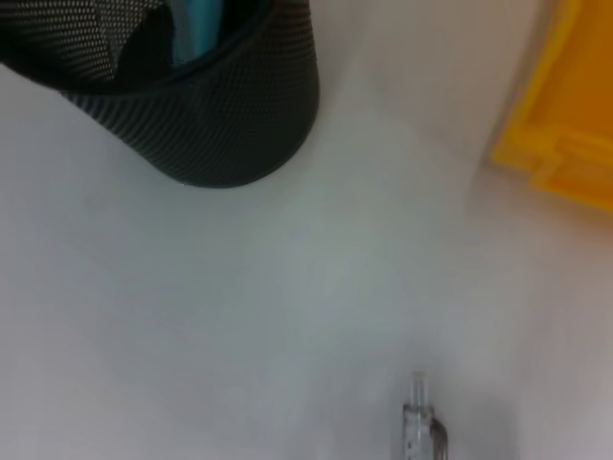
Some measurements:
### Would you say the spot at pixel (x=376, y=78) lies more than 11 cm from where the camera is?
yes

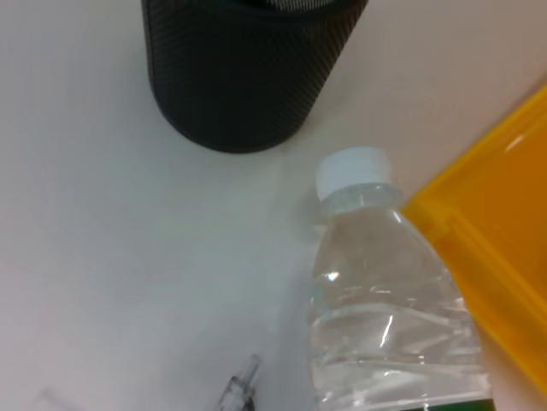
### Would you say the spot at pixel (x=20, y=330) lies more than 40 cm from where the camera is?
no

